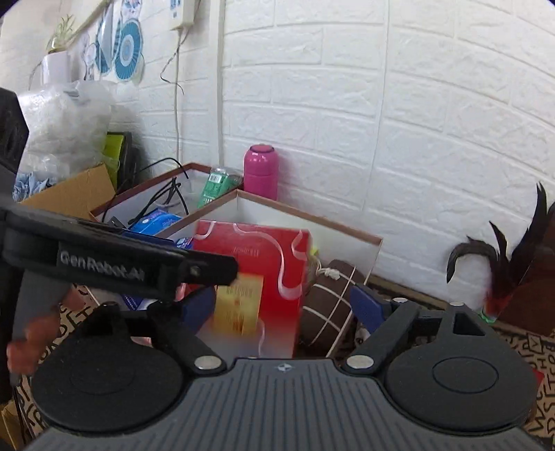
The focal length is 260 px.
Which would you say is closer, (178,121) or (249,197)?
(249,197)

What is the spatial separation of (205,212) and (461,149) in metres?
0.406

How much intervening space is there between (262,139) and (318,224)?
215 millimetres

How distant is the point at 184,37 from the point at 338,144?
431 millimetres

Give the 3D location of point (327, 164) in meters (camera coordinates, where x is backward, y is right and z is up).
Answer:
(-0.438, 0.075, 0.103)

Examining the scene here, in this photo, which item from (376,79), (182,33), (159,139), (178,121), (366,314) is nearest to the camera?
(366,314)

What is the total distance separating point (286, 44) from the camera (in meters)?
0.372

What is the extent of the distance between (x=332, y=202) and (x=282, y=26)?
338 millimetres

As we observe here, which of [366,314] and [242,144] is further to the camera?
[242,144]

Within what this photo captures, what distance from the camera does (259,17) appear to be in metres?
0.367

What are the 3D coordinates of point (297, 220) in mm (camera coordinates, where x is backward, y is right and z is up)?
(-407, 20, 7)

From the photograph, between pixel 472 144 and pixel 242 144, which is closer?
pixel 472 144

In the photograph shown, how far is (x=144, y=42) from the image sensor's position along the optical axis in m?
0.540

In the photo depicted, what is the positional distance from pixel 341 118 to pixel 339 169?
87 millimetres

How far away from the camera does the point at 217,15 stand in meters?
0.390

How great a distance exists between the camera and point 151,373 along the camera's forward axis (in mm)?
48

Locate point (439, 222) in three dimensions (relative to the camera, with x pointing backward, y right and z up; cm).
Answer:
(-37.0, 25.2, 0.3)

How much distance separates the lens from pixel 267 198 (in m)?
0.473

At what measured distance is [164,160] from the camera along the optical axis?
2.240ft

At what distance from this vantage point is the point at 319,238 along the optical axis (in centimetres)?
39.8

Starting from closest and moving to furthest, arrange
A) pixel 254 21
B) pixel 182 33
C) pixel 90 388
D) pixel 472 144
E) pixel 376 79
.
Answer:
pixel 90 388, pixel 472 144, pixel 376 79, pixel 254 21, pixel 182 33

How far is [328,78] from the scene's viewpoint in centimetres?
36.9

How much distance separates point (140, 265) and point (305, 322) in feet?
0.692
